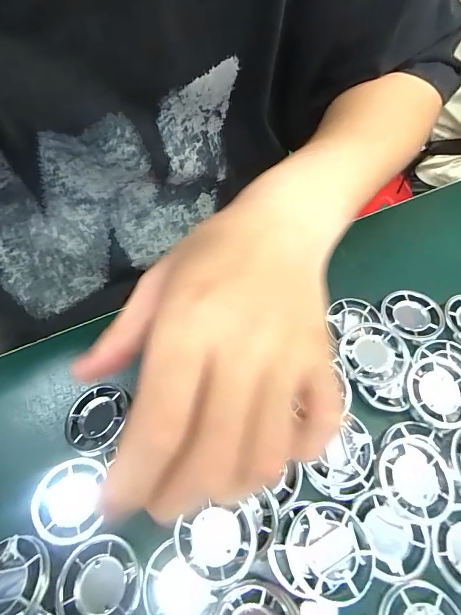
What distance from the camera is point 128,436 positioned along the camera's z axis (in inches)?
4.78

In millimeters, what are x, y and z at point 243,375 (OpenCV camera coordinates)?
(5, 24, 132)

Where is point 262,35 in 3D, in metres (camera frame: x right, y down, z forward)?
(0.019, -0.160, 0.215)

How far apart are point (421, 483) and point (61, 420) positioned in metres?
0.20

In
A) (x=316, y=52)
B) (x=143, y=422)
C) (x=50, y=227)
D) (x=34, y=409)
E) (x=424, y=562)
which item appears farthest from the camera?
(x=50, y=227)

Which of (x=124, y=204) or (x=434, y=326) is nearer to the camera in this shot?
(x=434, y=326)

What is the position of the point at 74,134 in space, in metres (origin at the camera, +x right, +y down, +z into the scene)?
(-0.089, -0.099, 0.209)

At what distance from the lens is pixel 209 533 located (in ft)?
0.60

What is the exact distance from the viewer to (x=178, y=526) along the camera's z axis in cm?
18.2

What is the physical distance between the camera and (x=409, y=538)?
0.633 feet

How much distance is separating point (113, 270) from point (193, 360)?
205 mm

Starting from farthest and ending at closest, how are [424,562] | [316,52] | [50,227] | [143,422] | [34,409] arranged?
[50,227] > [316,52] > [34,409] > [424,562] > [143,422]

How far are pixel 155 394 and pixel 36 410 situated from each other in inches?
5.47

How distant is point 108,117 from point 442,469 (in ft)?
0.88

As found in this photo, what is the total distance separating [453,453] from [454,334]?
0.08 m

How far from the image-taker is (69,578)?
0.589ft

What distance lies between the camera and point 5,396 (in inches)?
8.97

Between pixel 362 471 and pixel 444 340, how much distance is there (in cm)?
10.7

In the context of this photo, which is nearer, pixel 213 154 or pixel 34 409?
pixel 34 409

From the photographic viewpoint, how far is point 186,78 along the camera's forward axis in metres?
0.23

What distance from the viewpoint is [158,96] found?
8.97 inches

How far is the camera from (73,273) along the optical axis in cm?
30.7

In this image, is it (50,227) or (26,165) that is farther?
(50,227)
